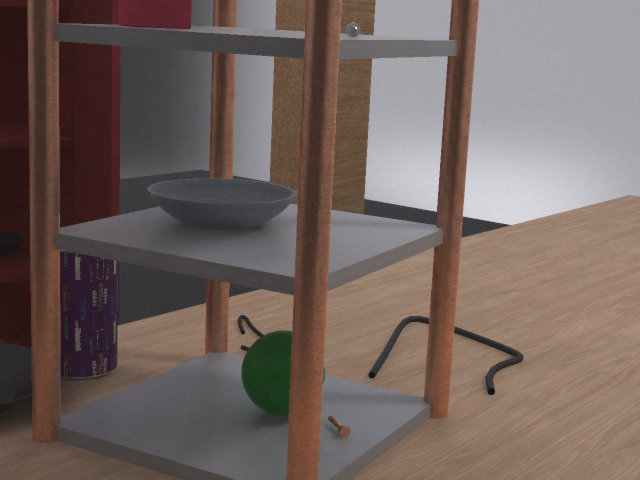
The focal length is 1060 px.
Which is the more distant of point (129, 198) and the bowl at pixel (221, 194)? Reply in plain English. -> Point (129, 198), it's more distant.
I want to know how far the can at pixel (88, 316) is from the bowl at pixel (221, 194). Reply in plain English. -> About 0.164m apart.
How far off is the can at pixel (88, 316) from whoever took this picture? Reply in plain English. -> Around 0.917m.
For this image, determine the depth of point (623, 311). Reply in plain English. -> Somewhere near 1.243m.
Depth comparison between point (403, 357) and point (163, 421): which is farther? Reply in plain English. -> Point (403, 357) is the farther one.
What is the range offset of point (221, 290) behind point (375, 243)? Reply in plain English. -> By about 0.191m.
